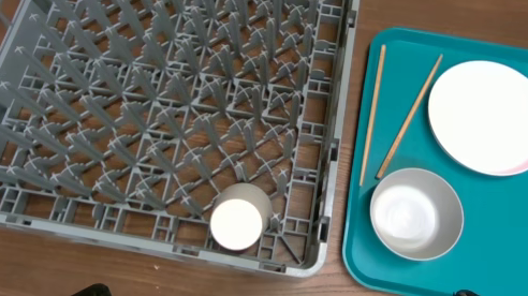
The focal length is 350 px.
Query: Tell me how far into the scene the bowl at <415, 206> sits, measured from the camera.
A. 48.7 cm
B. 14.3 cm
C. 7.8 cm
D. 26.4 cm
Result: A
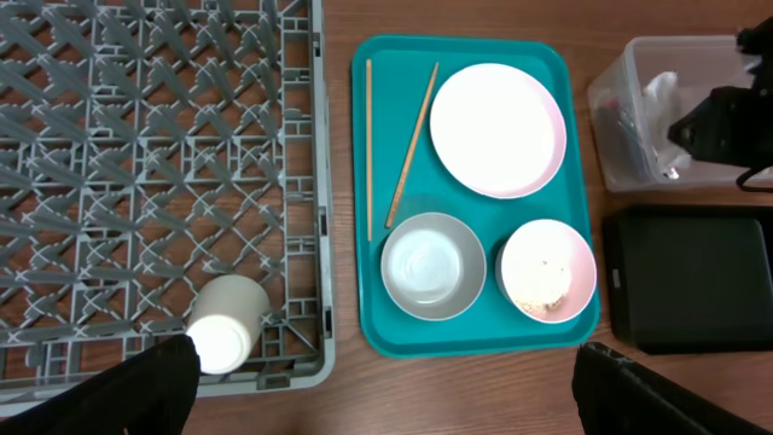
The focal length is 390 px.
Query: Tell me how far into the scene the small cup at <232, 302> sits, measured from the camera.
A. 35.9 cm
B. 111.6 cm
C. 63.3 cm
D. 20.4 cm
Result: A
